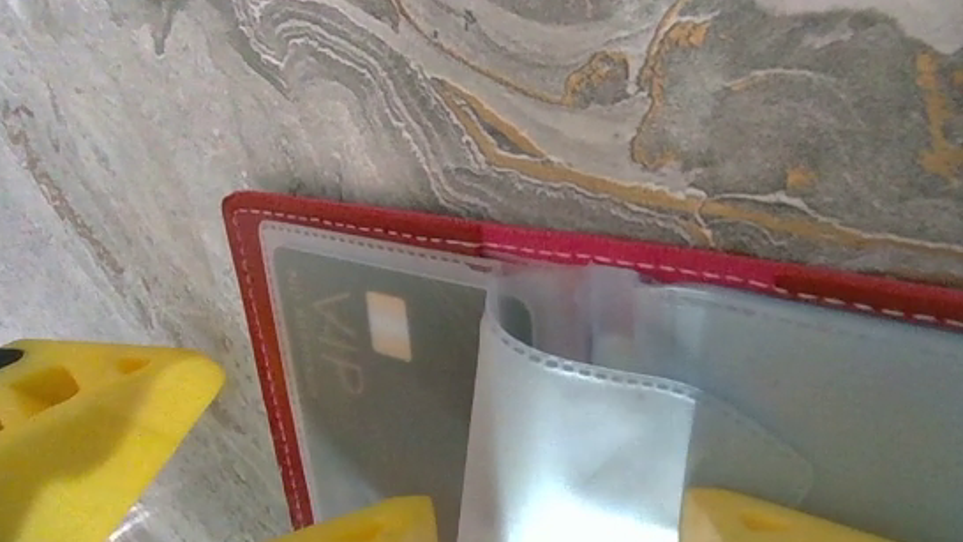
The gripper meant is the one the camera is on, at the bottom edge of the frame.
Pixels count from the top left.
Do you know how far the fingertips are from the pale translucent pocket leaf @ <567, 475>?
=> roughly 1.0 cm
